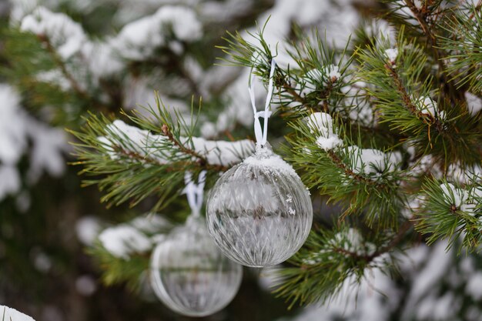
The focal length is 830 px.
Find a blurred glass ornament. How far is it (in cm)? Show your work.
Location: (193, 267)
Endpoints: (187, 184), (201, 315)
Size in pixels = sqrt((201 - 187)^2 + (315 - 184)^2) = 132 px
Actual size: about 12.7 cm
Distance = focal length * actual size / size in pixels = 830 * 12.7 / 132 = 79.9 cm
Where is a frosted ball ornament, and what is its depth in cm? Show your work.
Location: (260, 202)
Endpoints: (257, 266), (271, 60)
Size in pixels = sqrt((271 - 257)^2 + (266 - 60)^2) = 206 px
Actual size: about 14.9 cm
Distance = focal length * actual size / size in pixels = 830 * 14.9 / 206 = 60.0 cm
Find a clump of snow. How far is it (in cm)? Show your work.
Location: (156, 31)
Endpoints: (114, 47), (196, 17)
Size in pixels = sqrt((196 - 114)^2 + (47 - 17)^2) = 87 px
Actual size: about 10.1 cm
Distance = focal length * actual size / size in pixels = 830 * 10.1 / 87 = 96.4 cm
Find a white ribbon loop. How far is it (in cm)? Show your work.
Location: (266, 112)
Endpoints: (259, 143), (272, 58)
Size in pixels = sqrt((272 - 259)^2 + (143 - 58)^2) = 86 px
Actual size: about 6.4 cm
Distance = focal length * actual size / size in pixels = 830 * 6.4 / 86 = 61.8 cm
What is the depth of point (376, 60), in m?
0.58
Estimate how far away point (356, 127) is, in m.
0.65
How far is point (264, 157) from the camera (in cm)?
61.2
